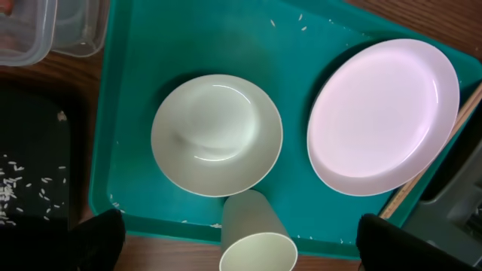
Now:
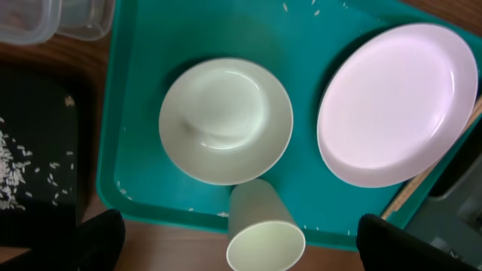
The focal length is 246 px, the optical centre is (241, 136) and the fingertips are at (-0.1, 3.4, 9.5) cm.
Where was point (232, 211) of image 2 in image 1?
[225, 223]
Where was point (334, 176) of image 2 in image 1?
[326, 186]
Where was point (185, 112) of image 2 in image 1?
[177, 125]
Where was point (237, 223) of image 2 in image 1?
[229, 236]
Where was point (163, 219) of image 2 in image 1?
[156, 232]
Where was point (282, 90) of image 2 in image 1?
[272, 104]
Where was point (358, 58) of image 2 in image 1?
[345, 71]
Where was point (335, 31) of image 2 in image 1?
[322, 45]
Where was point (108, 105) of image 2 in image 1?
[100, 120]
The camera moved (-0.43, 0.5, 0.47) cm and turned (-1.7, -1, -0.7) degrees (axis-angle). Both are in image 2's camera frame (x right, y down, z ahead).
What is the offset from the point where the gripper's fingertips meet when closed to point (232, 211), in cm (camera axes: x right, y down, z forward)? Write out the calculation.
Match in image 1: (225, 223)
Lens distortion: small
Without the rotation = (225, 223) rotated by (1.7, 1, 0.7) degrees = (228, 215)
Disparity in x = 228 − 232 = -4 px, too small to triangulate
Depth ≈ 26.1 cm
Right of the camera = (x − centre x) × depth ÷ focal length = (232 − 241) × 26.1 ÷ 246 = -1.0 cm
Down from the camera = (y − centre y) × depth ÷ focal length = (211 − 136) × 26.1 ÷ 246 = 8.0 cm
From the fingertips = (right, down, depth) − fingertips = (-1.0, 8.0, 26.1) − (-0.1, 3.4, 9.5) = (-0.9, 4.6, 16.6) cm
Between the fingers? no
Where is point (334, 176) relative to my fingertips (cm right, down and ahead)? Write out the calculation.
Match in image 1: (326, 186)
Lens distortion: small
Without the rotation = (326, 186) rotated by (1.7, 1, 0.7) degrees = (330, 180)
Disparity in x = 330 − 334 = -4 px, too small to triangulate
Depth ≈ 31.6 cm
Right of the camera = (x − centre x) × depth ÷ focal length = (334 − 241) × 31.6 ÷ 246 = 11.9 cm
Down from the camera = (y − centre y) × depth ÷ focal length = (176 − 136) × 31.6 ÷ 246 = 5.1 cm
From the fingertips = (right, down, depth) − fingertips = (11.9, 5.1, 31.6) − (-0.1, 3.4, 9.5) = (12.0, 1.7, 22.1) cm
Between the fingers? no
